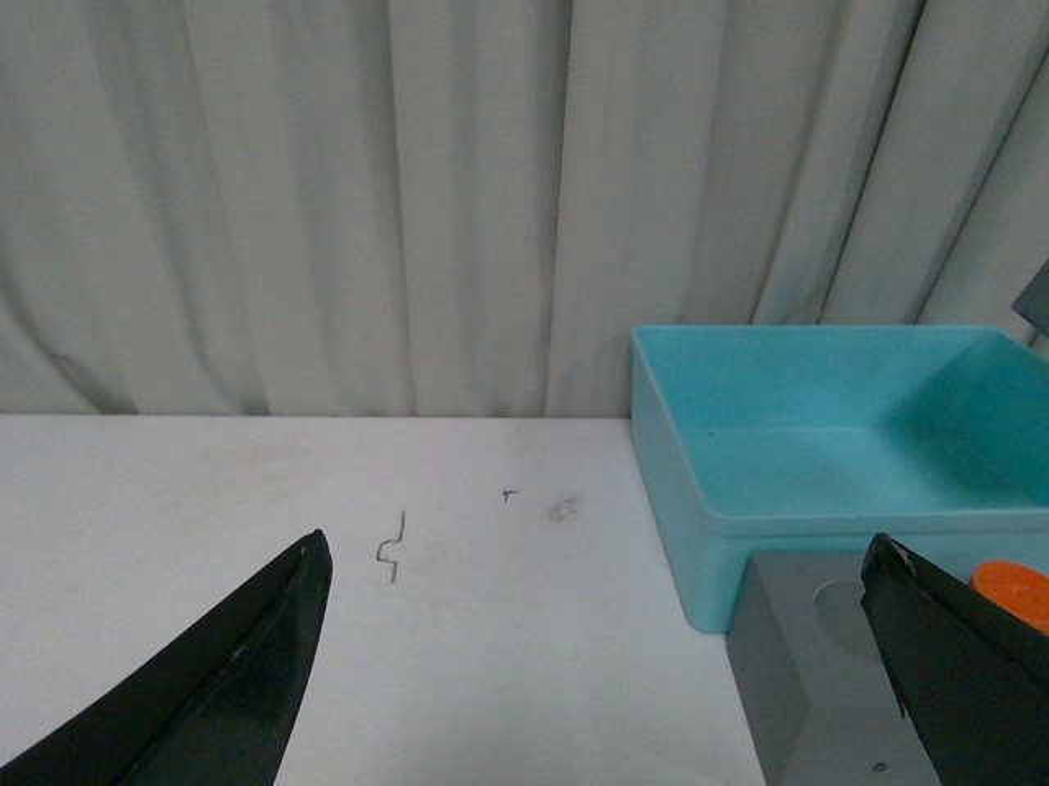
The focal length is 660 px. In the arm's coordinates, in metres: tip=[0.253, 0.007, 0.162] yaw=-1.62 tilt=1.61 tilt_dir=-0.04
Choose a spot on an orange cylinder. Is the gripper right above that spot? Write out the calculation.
Orange cylinder: pixel (1017, 593)
Where the gripper would land: below the picture
Error right in the picture ≈ 0.244 m
Error up in the picture ≈ 0.164 m
Picture right, in the arm's axes = (cos(yaw), sin(yaw)) = (cos(-1.62), sin(-1.62)) = (-0.049, -0.999)
Picture up, in the arm's axes = (-sin(yaw), cos(yaw)) = (0.999, -0.049)
Move = error right × picture right + error up × picture up = 0.244 × (-0.049, -0.999) + 0.164 × (0.999, -0.049) = (0.152, -0.252) m
Target = tip + move = (0.253, 0.007) + (0.152, -0.252) = (0.405, -0.245) m
Length of the move = √(0.152² + (-0.252)²) = 0.294 m
Lined up (within 0.02 m)? 0.294 ≥ 0.02, so no
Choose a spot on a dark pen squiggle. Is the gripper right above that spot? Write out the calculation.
Dark pen squiggle: pixel (399, 537)
Where the gripper would land: below the picture
Error right in the picture ≈ -0.090 m
Error up in the picture ≈ 0.290 m
Picture right, in the arm's axes = (cos(yaw), sin(yaw)) = (cos(-1.62), sin(-1.62)) = (-0.049, -0.999)
Picture up, in the arm's axes = (-sin(yaw), cos(yaw)) = (0.999, -0.049)
Move = error right × picture right + error up × picture up = -0.090 × (-0.049, -0.999) + 0.290 × (0.999, -0.049) = (0.294, 0.076) m
Target = tip + move = (0.253, 0.007) + (0.294, 0.076) = (0.547, 0.083) m
Length of the move = √(0.294² + 0.076²) = 0.304 m
Lined up (within 0.02 m)? 0.304 ≥ 0.02, so no
